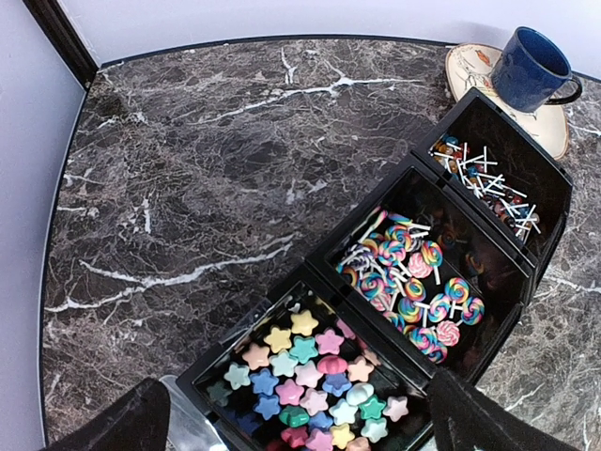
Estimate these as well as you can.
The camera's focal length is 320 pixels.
the spot at (98,113) camera range = 14 inches
depth at the spot at (71,369) = 10 inches
the spot at (511,144) observed depth = 10 inches
